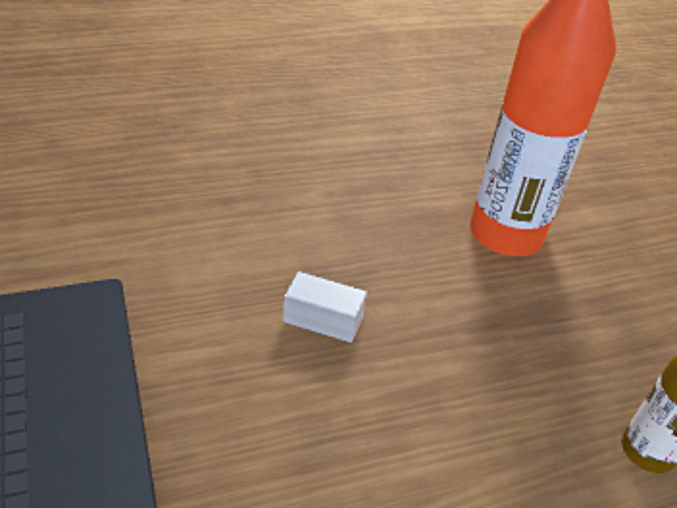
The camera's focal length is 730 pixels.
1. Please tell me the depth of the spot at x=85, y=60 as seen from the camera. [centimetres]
103.9 centimetres.
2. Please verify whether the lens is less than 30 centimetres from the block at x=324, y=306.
Nope.
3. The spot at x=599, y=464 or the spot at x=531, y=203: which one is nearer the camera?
The spot at x=599, y=464.
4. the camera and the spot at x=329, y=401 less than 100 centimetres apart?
Yep.
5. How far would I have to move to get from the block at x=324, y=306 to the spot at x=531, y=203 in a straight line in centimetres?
25.1 centimetres.
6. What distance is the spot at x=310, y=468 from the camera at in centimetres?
59.3 centimetres.
